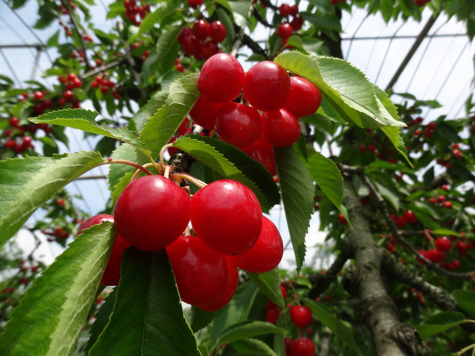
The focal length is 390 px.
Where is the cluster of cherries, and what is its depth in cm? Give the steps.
Position in the image: (200, 252)
Edges: (88, 219), (282, 255)
Apparent size = √((282 - 88)² + (255 - 219)²) = 197 px
Real size ≈ 5.9 cm
Depth = focal length · real size / apparent size = 390 · 5.9 / 197 = 11.7 cm
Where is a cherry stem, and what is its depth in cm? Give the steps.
Position in the image: (188, 178)
Edges: (171, 175), (207, 185)
Apparent size = √((207 - 171)² + (185 - 175)²) = 37 px
Real size ≈ 1.3 cm
Depth = focal length · real size / apparent size = 390 · 1.3 / 37 = 13.7 cm
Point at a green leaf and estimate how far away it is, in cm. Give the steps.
Position in the image: (295, 197)
Edges: (289, 146), (299, 268)
Apparent size = √((299 - 289)² + (268 - 146)²) = 122 px
Real size ≈ 5.2 cm
Depth = focal length · real size / apparent size = 390 · 5.2 / 122 = 16.6 cm
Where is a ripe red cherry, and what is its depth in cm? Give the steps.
Position in the image: (152, 213)
Edges: (120, 235), (183, 190)
Apparent size = √((183 - 120)² + (235 - 190)²) = 77 px
Real size ≈ 2.2 cm
Depth = focal length · real size / apparent size = 390 · 2.2 / 77 = 11.1 cm
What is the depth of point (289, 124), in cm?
16.1
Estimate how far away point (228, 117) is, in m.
0.155
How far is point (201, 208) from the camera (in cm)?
11.8
